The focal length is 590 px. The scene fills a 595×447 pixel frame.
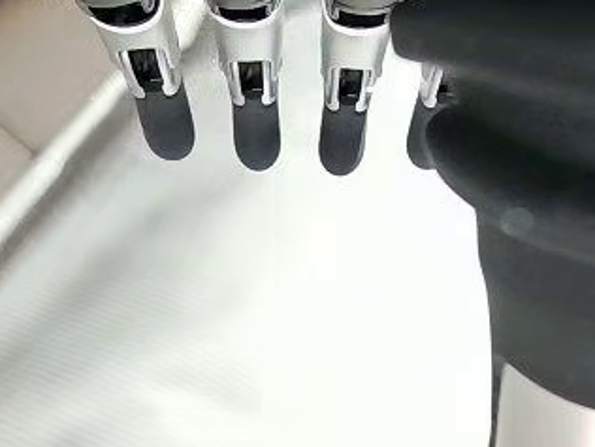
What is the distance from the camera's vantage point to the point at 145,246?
1.218ft

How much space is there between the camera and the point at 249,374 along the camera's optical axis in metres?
0.344

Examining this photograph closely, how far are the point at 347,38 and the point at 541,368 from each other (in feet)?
0.314

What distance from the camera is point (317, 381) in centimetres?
37.7

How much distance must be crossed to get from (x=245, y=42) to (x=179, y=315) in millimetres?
216

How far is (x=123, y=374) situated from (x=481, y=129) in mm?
290

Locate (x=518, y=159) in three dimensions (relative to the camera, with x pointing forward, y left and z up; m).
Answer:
(0.065, -0.024, 0.007)

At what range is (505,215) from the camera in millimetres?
66

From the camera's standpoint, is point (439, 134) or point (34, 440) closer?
point (439, 134)

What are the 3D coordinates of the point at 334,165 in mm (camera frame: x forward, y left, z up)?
(190, -12, 18)

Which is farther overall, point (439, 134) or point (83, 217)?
point (83, 217)

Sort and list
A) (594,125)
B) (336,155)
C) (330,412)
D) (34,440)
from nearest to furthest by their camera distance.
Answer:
(594,125) → (336,155) → (34,440) → (330,412)

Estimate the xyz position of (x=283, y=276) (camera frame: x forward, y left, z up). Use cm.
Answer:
(38.0, 0.8, -3.5)

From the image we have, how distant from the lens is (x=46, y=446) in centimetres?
29.4

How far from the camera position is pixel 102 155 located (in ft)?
1.434

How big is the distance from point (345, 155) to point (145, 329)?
198 millimetres

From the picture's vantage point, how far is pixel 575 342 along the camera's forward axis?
6.9cm

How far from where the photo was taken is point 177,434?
311 millimetres

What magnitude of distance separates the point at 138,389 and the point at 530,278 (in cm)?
28.3

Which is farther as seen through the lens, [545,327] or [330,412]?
[330,412]

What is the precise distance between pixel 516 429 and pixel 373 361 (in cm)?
35.1

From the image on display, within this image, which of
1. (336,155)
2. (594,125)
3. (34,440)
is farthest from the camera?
(34,440)

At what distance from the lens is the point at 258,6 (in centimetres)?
15.1
